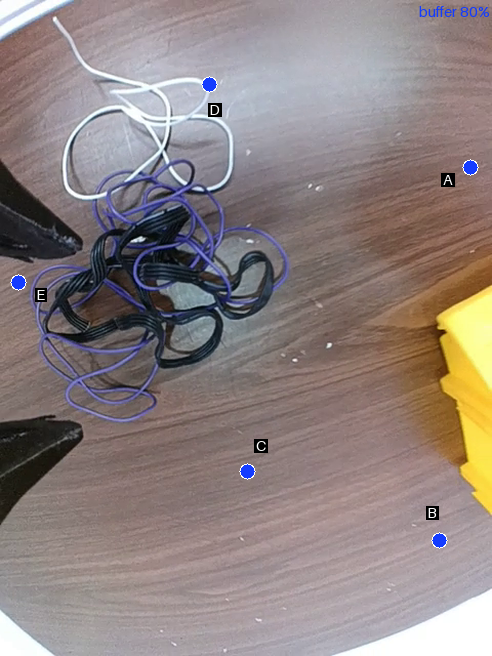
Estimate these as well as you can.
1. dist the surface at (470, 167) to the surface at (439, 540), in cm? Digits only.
31.9
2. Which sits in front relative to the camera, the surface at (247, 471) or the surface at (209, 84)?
surface at (209, 84)
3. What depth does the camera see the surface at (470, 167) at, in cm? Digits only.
17.8
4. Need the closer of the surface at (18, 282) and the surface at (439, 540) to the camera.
surface at (18, 282)
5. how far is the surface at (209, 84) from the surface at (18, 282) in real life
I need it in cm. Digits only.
16.1
